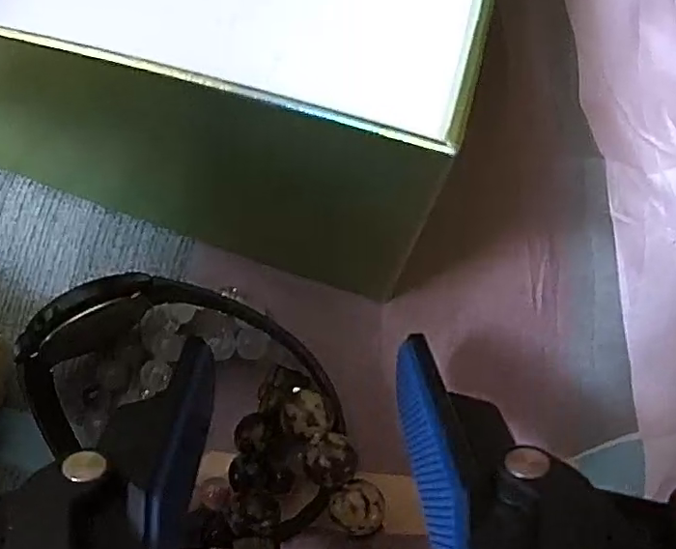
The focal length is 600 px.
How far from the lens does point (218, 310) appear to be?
5.49 inches

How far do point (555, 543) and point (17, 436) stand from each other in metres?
0.133

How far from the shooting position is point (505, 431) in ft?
0.301

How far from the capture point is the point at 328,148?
0.105 meters

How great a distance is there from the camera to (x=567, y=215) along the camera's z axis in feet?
0.573

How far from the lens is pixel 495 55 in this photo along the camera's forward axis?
0.649ft

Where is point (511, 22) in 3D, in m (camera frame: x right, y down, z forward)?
(0.067, -0.094, 0.205)

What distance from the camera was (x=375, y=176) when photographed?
0.358 feet

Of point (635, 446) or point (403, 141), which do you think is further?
point (635, 446)

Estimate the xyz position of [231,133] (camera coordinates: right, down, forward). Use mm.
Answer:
(-20, -27, 110)

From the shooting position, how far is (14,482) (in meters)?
0.133

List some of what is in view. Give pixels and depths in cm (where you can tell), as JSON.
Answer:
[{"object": "clear bead bracelet", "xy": [212, 336]}, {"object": "brown bead bracelet", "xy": [309, 539]}, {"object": "black watch", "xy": [126, 317], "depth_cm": 13.7}]

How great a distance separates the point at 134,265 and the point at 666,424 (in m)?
0.152

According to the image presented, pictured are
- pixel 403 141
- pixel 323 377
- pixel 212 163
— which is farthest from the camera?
pixel 323 377

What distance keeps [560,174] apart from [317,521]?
0.127 meters

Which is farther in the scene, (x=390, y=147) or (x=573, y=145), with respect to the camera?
(x=573, y=145)

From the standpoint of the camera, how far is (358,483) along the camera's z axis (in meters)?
0.134

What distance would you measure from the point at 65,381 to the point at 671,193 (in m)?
0.196
